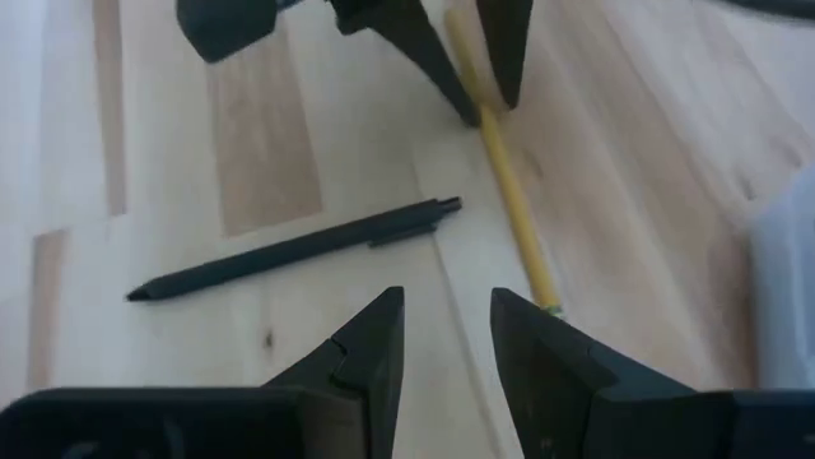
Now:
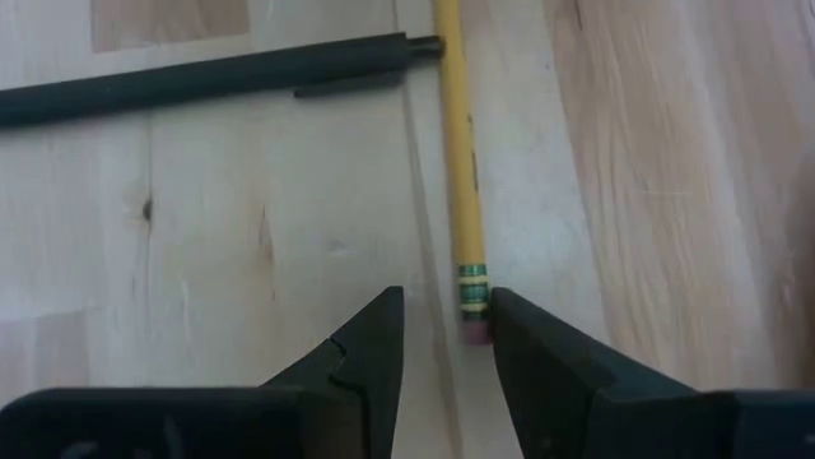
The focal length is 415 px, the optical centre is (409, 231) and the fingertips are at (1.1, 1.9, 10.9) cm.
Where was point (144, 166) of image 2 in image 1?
[263, 311]
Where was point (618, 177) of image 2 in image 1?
[586, 271]
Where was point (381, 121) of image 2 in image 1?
[425, 257]
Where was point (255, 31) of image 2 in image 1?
[332, 209]
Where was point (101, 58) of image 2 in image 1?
[228, 242]
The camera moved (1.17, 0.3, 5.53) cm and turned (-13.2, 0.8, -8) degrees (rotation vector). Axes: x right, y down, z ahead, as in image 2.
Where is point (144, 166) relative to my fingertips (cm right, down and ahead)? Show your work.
Same point in image 1: (263, 311)
Lens distortion: small
Without the rotation = (263, 311) rotated by (13.2, -0.8, 8) degrees = (255, 194)
Parallax in x = 255 − 144 = 111 px
Pixels from centre = 255 − 409 = -154 px
Depth = (focal length × move right − pixels from centre × move ahead) / parallax = (415 × 1.17 − (-154) × 5.53) / 111 = (485.55 − (-851.62)) / 111 = 1337.17 / 111 = 12.0 cm
Right of the camera = (x − centre x) × depth / focal length = (144 − 409) × 12.0 / 415 = -7.7 cm
Down from the camera = (y − centre y) × depth / focal length = (166 − 231) × 12.0 / 415 = -1.9 cm
Offset = (right, down, depth) − fingertips = (-7.7, -1.9, 12.0) − (1.1, 1.9, 10.9) = (-8.8, -3.8, 1.1) cm
Between the fingers? no
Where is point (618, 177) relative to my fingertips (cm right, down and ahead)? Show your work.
Same point in image 1: (586, 271)
Lens distortion: small
Without the rotation = (586, 271) rotated by (13.2, -0.8, 8) degrees = (578, 199)
Parallax in x = 578 − 618 = -40 px
Pixels from centre = 578 − 409 = 169 px
Depth = (focal length × move right − pixels from centre × move ahead) / parallax = (415 × 1.17 − 169 × 5.53) / (-40) = (485.55 − 934.57) / (-40) = -449.02 / (-40) = 11.2 cm
Right of the camera = (x − centre x) × depth / focal length = (618 − 409) × 11.2 / 415 = 5.6 cm
Down from the camera = (y − centre y) × depth / focal length = (177 − 231) × 11.2 / 415 = -1.5 cm
Offset = (right, down, depth) − fingertips = (5.6, -1.5, 11.2) − (1.1, 1.9, 10.9) = (4.5, -3.4, 0.3) cm
Between the fingers? no
